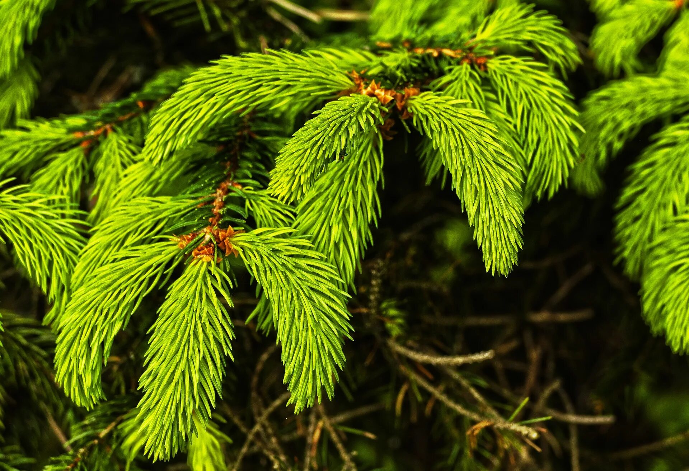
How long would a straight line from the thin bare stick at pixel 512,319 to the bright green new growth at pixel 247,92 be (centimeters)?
21.0 centimeters
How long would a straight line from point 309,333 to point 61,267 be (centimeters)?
10.1 centimeters
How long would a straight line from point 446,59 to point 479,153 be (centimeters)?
5.9 centimeters
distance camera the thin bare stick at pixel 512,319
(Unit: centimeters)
37.8 centimeters
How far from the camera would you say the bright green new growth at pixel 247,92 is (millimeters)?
245 millimeters
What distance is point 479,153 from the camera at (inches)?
9.1 inches
